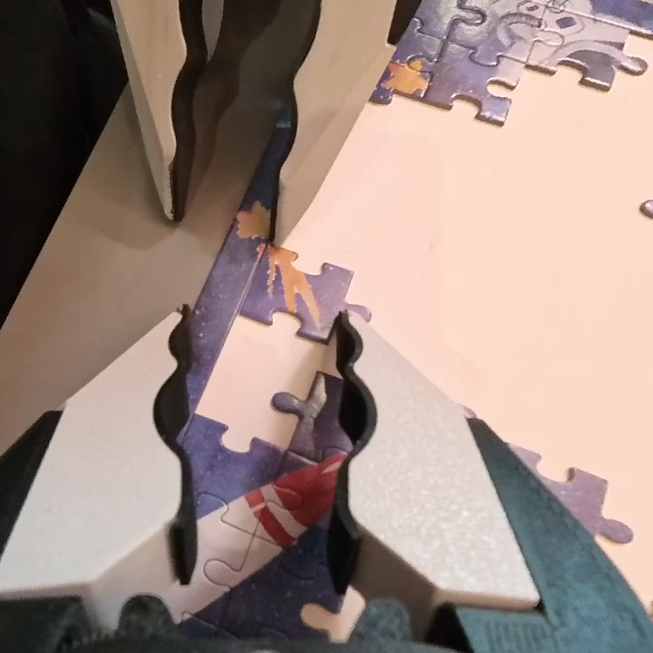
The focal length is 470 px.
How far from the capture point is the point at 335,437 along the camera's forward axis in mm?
148

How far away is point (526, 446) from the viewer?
154 mm

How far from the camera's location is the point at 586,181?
183 mm

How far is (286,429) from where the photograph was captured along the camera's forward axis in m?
0.148

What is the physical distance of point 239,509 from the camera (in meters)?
0.139

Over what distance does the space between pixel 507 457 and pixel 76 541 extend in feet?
0.237

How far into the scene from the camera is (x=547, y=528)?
0.074m

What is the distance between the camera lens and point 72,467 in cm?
7.3

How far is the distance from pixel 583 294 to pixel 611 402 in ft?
0.119

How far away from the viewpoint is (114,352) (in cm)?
14.8

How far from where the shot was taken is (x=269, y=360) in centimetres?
15.3

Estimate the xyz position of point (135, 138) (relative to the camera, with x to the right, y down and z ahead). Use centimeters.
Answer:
(-7.3, -6.9, 17.2)

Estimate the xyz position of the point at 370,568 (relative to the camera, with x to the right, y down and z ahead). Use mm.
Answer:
(6, 37, 70)

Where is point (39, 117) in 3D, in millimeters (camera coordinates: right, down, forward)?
(-110, -79, 171)
